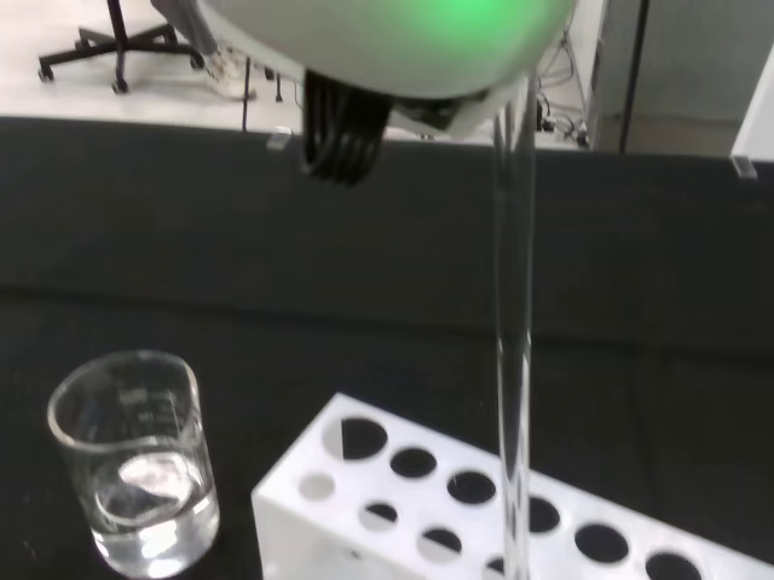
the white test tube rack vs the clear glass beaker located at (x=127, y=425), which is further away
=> the clear glass beaker
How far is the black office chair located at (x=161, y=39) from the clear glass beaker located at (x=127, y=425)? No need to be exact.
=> about 328cm
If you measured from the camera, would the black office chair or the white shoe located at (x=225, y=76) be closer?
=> the white shoe
